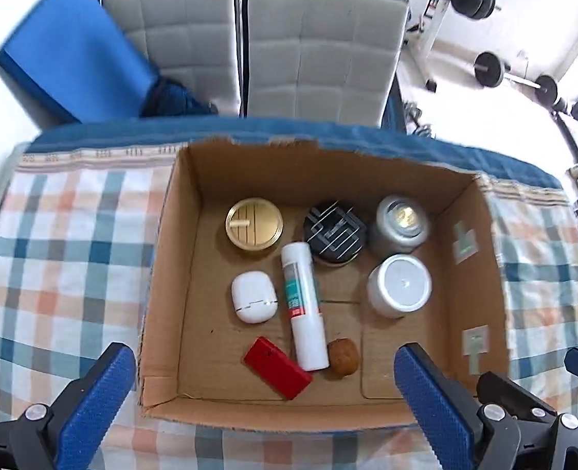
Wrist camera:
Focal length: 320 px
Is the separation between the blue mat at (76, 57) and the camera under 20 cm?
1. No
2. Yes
1
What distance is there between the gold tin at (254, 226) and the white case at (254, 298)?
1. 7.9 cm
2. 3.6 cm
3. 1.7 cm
1
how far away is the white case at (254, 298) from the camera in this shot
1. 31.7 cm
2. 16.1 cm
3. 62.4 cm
1
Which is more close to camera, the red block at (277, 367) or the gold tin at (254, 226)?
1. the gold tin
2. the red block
2
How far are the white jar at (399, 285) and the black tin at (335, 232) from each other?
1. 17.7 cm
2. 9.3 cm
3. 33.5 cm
2
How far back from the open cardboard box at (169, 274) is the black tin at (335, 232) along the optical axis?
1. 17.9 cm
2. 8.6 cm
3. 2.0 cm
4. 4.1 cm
2
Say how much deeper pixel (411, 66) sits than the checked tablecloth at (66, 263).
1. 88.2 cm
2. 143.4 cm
2
